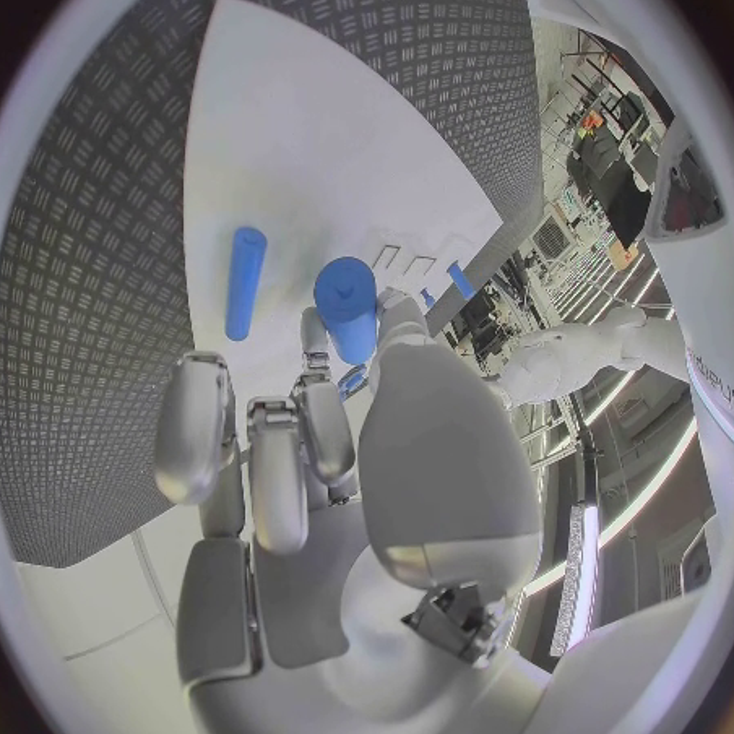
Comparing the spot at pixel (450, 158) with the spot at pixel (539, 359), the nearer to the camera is the spot at pixel (450, 158).
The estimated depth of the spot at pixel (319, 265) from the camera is 14.1 centimetres.
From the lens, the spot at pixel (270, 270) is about 11.8 centimetres away.
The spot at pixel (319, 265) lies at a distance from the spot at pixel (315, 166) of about 5.8 centimetres.
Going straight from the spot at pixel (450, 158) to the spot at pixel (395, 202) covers 5.4 centimetres.
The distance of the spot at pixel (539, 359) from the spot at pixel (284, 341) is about 38.7 centimetres.
